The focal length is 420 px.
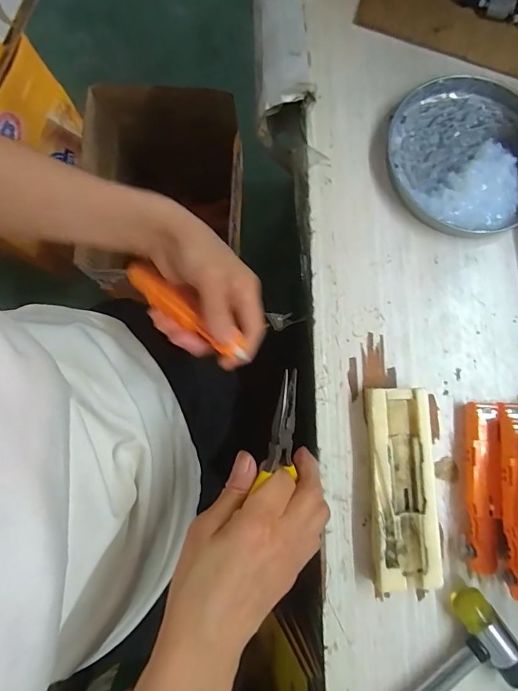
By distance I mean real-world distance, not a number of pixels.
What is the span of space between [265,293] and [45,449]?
0.674m

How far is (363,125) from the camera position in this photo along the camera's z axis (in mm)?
357

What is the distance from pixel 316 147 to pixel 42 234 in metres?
0.232

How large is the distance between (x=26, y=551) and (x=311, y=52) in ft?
1.407

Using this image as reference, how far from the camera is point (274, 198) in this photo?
0.840 metres

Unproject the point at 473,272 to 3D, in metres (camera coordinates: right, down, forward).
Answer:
(0.183, -0.063, 0.338)

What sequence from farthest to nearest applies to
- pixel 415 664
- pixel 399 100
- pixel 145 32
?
pixel 145 32, pixel 399 100, pixel 415 664

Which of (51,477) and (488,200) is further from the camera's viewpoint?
(488,200)

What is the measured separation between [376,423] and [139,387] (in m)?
0.209

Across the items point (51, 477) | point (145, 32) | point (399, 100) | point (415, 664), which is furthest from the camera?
point (145, 32)

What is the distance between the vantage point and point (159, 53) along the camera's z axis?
115.5 cm

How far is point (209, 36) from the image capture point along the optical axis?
112.7 centimetres

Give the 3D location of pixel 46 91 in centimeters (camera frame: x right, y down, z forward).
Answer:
(-38.0, -46.2, 76.8)

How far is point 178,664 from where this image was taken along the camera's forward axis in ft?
0.750

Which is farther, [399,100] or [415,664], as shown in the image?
[399,100]

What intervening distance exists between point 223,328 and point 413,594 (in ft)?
0.797

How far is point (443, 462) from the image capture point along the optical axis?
320 millimetres

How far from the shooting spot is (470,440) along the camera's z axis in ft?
1.013

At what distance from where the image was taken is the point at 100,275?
0.665 metres

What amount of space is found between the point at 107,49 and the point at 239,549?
53.52 inches

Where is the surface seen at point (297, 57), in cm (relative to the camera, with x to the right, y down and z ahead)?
(3.6, -26.5, 36.9)

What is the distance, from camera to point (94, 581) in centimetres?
32.0
